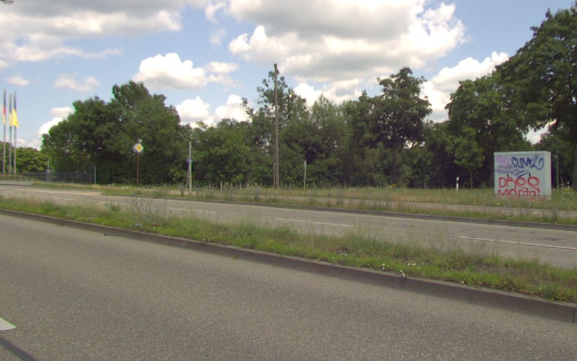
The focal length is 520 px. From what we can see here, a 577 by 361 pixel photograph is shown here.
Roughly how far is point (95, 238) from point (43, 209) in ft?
16.2

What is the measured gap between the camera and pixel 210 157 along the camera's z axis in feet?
149

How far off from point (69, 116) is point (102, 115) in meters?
10.6

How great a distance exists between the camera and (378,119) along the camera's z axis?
40.4 m

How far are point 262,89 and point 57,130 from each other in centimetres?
2227

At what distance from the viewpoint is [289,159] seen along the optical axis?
148ft

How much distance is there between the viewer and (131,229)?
10832mm

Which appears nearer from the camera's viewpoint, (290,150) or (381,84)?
(381,84)

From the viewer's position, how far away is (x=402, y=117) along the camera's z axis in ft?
126

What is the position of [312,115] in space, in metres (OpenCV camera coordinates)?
(2.50, -6.29, 50.91)

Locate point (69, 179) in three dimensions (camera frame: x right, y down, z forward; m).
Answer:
(-22.97, -0.15, 57.11)

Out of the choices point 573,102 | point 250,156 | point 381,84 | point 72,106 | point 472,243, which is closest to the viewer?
point 472,243

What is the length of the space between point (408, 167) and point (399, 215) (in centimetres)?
3746

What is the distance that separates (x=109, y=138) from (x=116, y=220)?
4121 centimetres

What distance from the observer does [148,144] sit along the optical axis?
48728 millimetres

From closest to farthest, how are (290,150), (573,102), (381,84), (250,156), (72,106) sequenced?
1. (573,102)
2. (381,84)
3. (290,150)
4. (250,156)
5. (72,106)

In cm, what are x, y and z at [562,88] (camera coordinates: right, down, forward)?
(1877, -610, 3374)

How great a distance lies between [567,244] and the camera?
10.0 m

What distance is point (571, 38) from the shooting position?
35468 millimetres

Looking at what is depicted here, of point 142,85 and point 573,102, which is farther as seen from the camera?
point 142,85

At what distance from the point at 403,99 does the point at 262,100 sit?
2374cm

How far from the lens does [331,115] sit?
49092 millimetres

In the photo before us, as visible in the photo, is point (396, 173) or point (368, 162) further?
point (396, 173)
